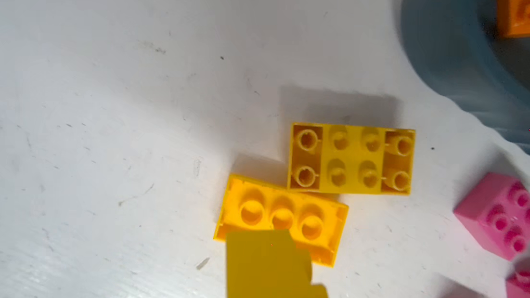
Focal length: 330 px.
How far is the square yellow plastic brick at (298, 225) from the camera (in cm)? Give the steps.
Real size: about 6.3 cm
Edges: (222, 205), (340, 237)
Apparent size = sqrt((340 - 222)^2 + (237 - 205)^2) = 122 px
Distance = focal length * real size / apparent size = 330 * 6.3 / 122 = 17.0 cm
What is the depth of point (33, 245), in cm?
16.3
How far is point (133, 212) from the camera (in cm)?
16.7
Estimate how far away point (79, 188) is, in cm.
16.3
